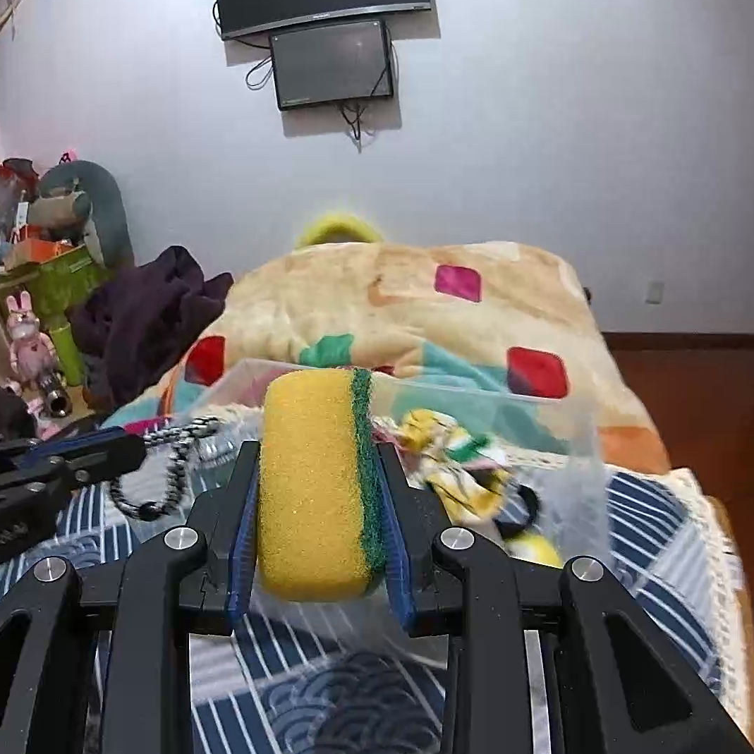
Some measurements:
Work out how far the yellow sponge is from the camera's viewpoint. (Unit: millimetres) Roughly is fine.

95

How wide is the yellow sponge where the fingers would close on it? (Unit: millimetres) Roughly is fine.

27

